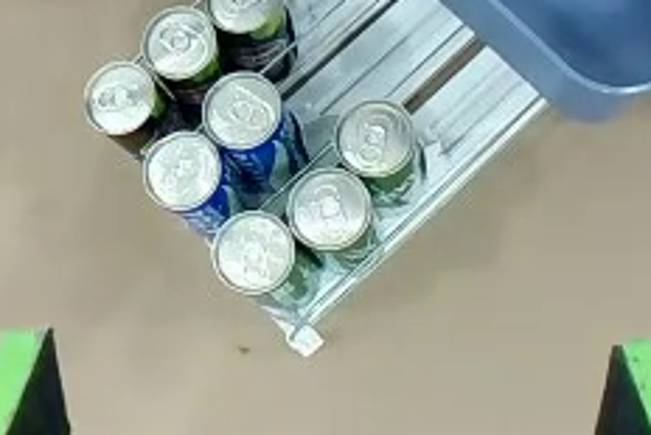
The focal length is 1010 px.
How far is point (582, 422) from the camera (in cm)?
68.4
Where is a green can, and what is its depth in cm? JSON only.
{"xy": [326, 206], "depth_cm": 61.3}
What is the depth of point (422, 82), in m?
0.775
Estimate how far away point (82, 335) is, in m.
0.755
